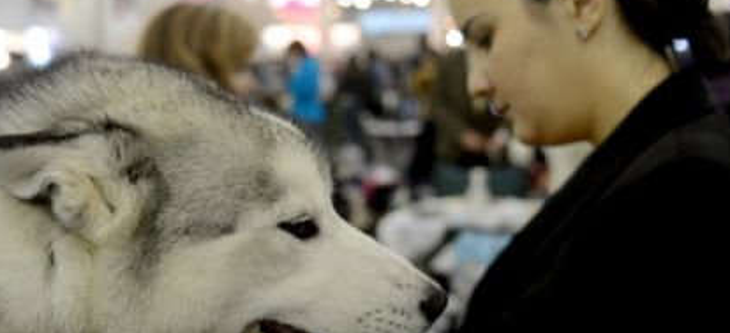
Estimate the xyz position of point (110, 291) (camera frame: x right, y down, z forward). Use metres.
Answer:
(-0.24, 0.12, 0.96)

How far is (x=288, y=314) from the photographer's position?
1.06 m

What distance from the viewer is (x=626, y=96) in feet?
4.41

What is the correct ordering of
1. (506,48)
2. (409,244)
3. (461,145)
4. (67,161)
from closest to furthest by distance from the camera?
(67,161), (506,48), (409,244), (461,145)

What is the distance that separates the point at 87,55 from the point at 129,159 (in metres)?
0.16

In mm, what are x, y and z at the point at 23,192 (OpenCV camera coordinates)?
(-298, 23, 879)

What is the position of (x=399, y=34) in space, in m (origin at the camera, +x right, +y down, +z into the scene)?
(0.50, -1.90, 14.42)

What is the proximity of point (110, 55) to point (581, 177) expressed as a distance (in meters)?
0.66

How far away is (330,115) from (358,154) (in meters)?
0.48

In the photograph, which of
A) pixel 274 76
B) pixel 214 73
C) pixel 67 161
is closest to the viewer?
pixel 67 161

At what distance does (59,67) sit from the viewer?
3.38 feet

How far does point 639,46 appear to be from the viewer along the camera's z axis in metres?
1.34

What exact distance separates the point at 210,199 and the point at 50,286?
0.65 ft

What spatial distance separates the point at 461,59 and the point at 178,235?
326 cm

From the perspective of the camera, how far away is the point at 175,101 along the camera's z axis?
1032 millimetres

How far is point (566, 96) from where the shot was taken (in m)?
1.35

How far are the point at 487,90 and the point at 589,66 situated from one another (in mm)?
148

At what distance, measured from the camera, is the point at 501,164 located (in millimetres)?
4792

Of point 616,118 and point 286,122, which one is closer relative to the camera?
point 286,122

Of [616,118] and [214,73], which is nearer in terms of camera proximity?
[616,118]

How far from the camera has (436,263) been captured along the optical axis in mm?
3652

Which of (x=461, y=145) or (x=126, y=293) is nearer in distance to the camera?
(x=126, y=293)

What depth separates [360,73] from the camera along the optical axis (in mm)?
12792
